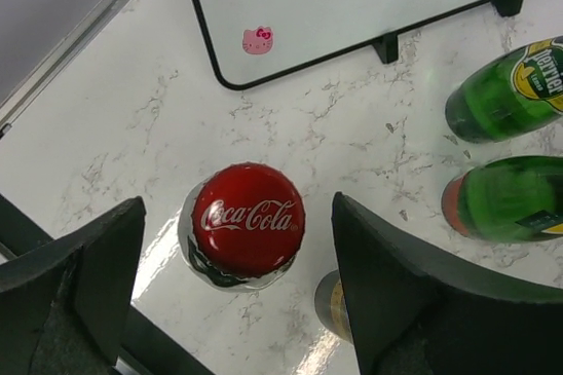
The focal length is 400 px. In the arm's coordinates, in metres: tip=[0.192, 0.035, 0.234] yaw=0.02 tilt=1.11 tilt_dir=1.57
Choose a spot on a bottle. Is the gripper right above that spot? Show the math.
Bottle: pixel (512, 99)
Going straight down, the gripper lands at: (235, 208)
Gap right in the image ~ 0.216 m
Gap up in the image ~ 0.097 m
Image right, in the arm's axes = (cos(yaw), sin(yaw)) = (cos(0.02), sin(0.02)) = (1.000, 0.020)
Image up, in the arm's axes = (-sin(yaw), cos(yaw)) = (-0.020, 1.000)
Move = gap right * image right + gap up * image up = 0.216 * (1.000, 0.020) + 0.097 * (-0.020, 1.000) = (0.214, 0.101) m
Target = tip + move = (0.192, 0.035) + (0.214, 0.101) = (0.406, 0.136) m
Distance to move = sqrt(0.214**2 + 0.101**2) = 0.237 m
Lined up (within 0.02 m)? 0.237 >= 0.02, so no
